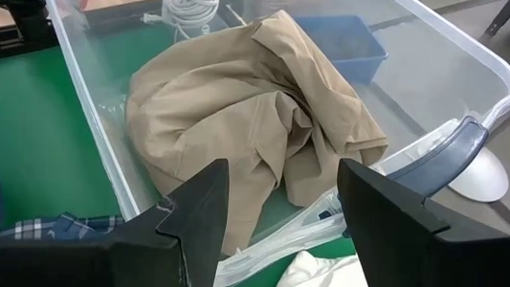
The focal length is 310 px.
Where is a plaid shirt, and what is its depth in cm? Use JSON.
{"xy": [66, 228], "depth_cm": 33.4}
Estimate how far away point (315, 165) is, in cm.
40.3
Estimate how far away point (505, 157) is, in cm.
174.9
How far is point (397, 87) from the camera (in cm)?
35.8
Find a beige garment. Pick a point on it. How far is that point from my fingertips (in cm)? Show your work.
Where the fingertips would meet: at (291, 175), depth ≈ 10.9 cm
Beige garment: at (242, 98), depth ≈ 37.7 cm
Ahead = object depth - fingertip depth = 37.7 - 10.9 = 26.8 cm
Right of the fingertips ≈ -3.3 cm
Down from the fingertips ≈ -4.8 cm
Distance = sqrt(ahead^2 + right^2 + down^2) = sqrt(26.8^2 + (-3.3)^2 + (-4.8)^2) = 27.4 cm
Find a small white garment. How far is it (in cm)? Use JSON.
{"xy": [315, 275], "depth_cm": 36.8}
